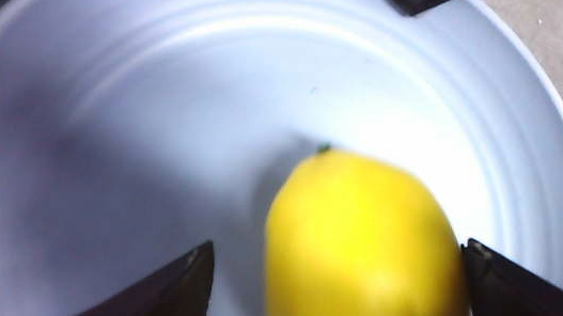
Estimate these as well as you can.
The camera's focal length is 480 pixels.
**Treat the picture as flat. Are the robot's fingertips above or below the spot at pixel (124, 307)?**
above

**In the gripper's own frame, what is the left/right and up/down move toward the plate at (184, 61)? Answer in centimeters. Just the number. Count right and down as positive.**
[-6.2, -4.0]

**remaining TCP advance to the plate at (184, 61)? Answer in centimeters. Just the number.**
8.0

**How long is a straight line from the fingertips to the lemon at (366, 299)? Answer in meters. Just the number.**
0.022

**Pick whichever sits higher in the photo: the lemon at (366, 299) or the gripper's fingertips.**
the gripper's fingertips

